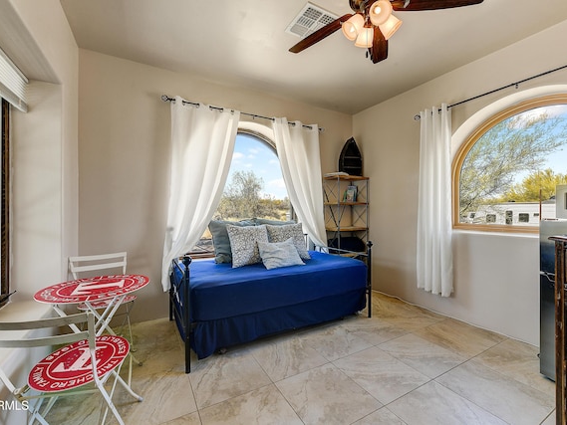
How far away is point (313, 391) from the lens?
5.28 feet

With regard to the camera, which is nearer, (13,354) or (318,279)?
(13,354)

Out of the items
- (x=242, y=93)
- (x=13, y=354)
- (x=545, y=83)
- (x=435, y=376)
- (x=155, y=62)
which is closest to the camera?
(x=13, y=354)

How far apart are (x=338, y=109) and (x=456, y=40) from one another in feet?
5.36

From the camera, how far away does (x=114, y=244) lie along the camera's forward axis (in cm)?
237

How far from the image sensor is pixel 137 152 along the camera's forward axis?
2.46 m

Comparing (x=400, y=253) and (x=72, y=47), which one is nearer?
(x=72, y=47)

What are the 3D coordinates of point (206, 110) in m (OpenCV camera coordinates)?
(-0.82, -1.08, 2.66)

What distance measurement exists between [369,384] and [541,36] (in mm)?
2997

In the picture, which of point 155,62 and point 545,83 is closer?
point 545,83

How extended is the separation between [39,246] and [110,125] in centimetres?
124

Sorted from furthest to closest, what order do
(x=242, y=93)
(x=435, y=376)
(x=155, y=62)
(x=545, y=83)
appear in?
1. (x=242, y=93)
2. (x=155, y=62)
3. (x=545, y=83)
4. (x=435, y=376)

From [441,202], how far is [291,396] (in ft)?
7.47

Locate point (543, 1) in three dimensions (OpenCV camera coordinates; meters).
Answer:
(1.78, -1.45, 1.79)

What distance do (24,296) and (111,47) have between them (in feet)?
7.03

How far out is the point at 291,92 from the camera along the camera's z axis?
3108mm

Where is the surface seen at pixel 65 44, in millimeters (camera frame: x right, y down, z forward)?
(-1646, -1266, 1849)

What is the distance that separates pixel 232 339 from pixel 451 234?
2.39m

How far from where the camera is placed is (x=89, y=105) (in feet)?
7.43

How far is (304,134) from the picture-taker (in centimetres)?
332

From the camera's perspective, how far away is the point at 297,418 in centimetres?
140

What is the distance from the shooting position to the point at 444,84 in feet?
8.99

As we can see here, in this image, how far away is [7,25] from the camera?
1.19 meters
